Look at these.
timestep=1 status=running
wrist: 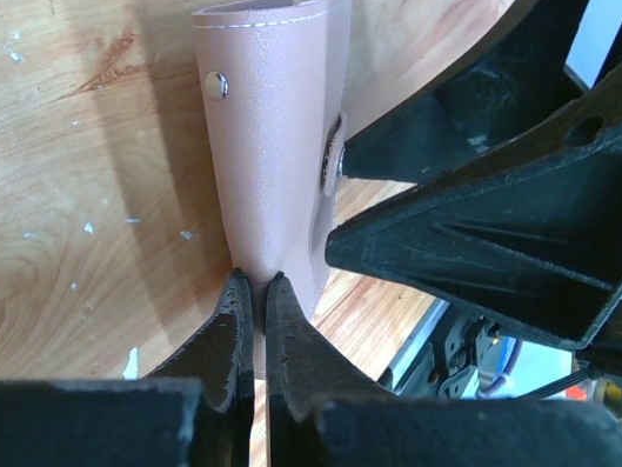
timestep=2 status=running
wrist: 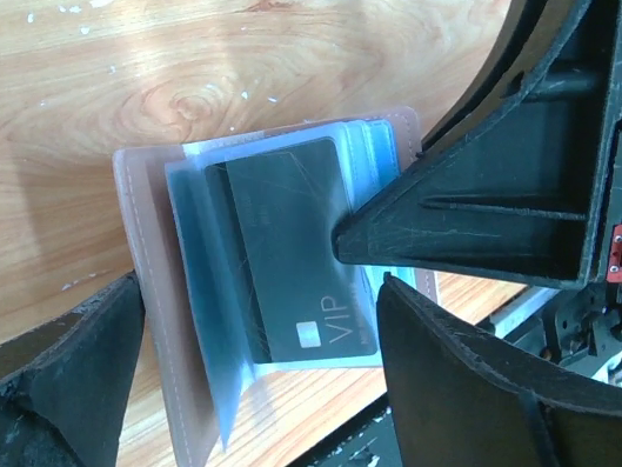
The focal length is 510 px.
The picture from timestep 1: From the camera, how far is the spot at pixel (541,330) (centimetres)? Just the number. 15.6
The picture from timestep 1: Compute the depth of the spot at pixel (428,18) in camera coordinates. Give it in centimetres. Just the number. 27.7
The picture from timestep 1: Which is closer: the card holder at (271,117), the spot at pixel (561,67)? card holder at (271,117)
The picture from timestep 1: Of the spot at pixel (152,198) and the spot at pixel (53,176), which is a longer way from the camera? spot at pixel (152,198)
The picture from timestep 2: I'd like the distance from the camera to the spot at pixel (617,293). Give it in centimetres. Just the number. 39.2
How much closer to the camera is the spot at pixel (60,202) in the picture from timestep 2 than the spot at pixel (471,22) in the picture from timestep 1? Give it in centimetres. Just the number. 15.4
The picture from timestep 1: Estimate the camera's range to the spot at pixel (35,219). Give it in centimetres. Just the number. 12.1
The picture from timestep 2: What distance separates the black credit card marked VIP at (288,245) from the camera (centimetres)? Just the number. 19.6
